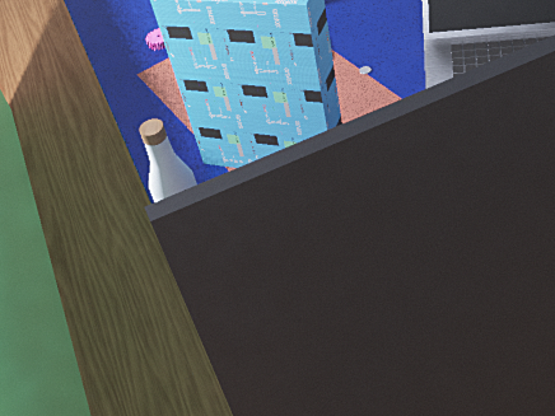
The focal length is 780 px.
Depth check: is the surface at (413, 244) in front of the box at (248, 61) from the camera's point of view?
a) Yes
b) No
a
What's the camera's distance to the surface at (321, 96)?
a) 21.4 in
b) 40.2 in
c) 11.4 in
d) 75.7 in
b
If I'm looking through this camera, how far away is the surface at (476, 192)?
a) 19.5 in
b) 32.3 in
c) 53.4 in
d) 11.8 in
b
